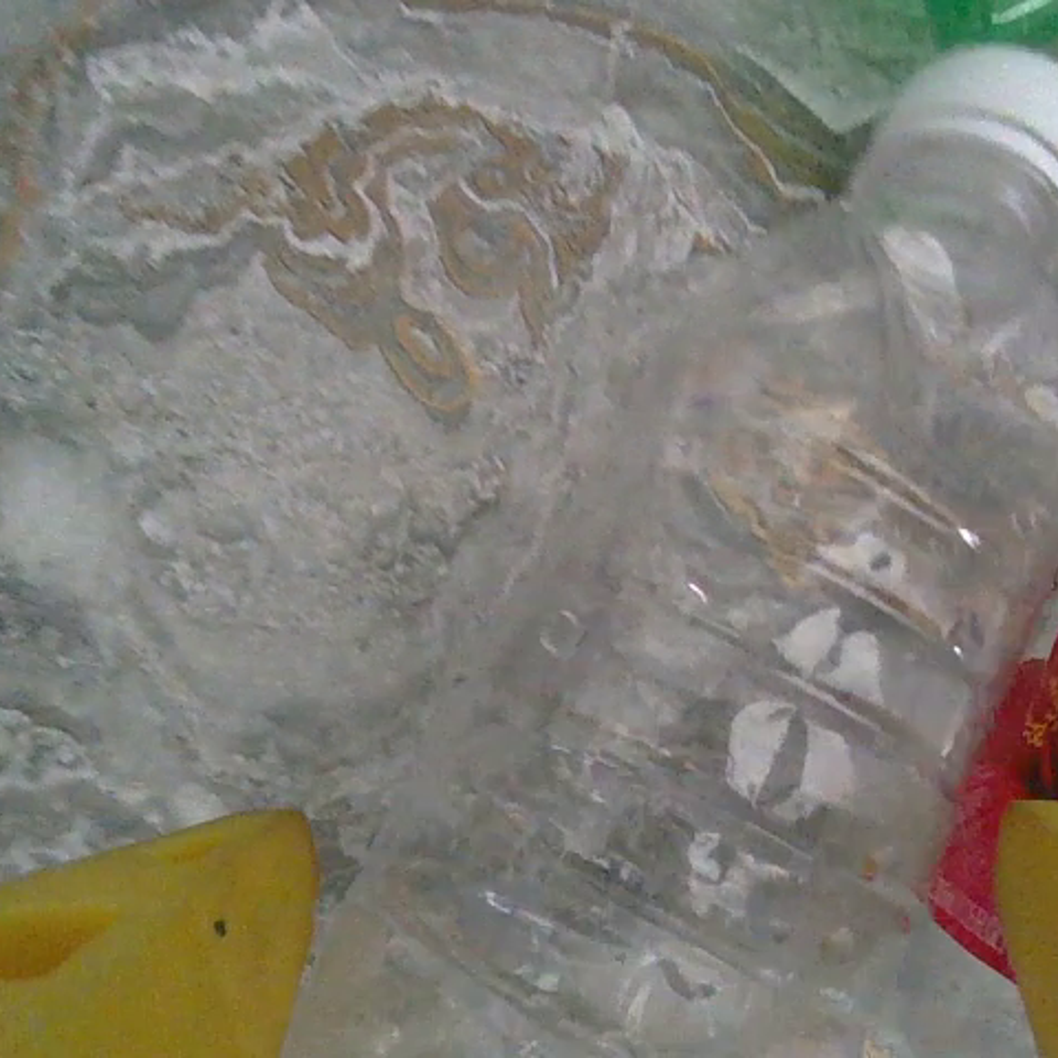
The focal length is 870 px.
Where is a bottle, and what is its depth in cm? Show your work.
Position in the image: (668, 847)
Endpoints: (560, 505), (990, 701)
Size in the image = sqrt((990 - 560)^2 + (701 - 505)^2) = 473 px
Real size: about 7.7 cm
Depth = focal length * real size / size in the image = 870 * 7.7 / 473 = 14.2 cm
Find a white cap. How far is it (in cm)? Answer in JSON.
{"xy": [1008, 98], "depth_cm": 11.9}
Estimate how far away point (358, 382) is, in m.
0.128
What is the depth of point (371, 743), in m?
0.126
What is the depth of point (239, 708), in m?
0.123
